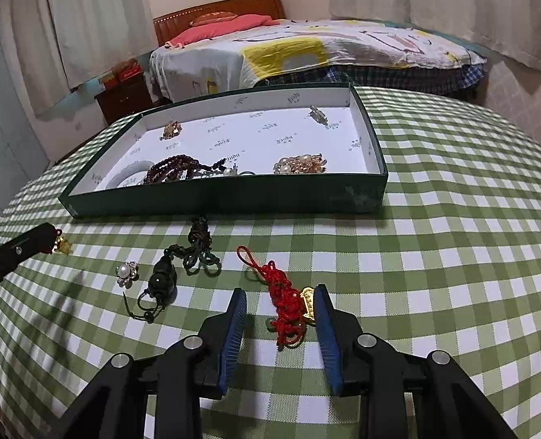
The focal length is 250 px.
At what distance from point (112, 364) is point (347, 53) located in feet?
2.405

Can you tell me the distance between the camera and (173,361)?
6.5 centimetres

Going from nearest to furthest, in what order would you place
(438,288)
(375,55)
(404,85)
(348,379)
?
(348,379) < (438,288) < (375,55) < (404,85)

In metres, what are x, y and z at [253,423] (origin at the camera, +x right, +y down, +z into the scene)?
(-0.009, 0.096, 0.089)

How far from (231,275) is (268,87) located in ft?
0.863

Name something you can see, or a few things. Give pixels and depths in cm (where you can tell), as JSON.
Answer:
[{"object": "box wall", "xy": [236, 201], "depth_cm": 17.5}, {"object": "pale bangle", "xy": [129, 172]}]

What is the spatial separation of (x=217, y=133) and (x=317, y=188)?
19.1 centimetres

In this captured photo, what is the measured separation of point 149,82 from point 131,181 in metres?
2.314

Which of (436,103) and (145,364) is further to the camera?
(436,103)

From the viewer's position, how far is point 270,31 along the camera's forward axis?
0.821 metres

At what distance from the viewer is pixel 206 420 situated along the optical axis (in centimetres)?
9.1

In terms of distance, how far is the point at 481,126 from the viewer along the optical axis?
250mm

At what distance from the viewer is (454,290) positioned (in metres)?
0.115

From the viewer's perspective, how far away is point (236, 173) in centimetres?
21.6

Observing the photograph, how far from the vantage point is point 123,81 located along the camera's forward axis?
1571 millimetres

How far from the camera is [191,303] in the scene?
0.461 feet

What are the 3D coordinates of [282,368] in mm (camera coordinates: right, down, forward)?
(5, 73, 107)

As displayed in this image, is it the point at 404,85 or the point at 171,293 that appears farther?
the point at 404,85
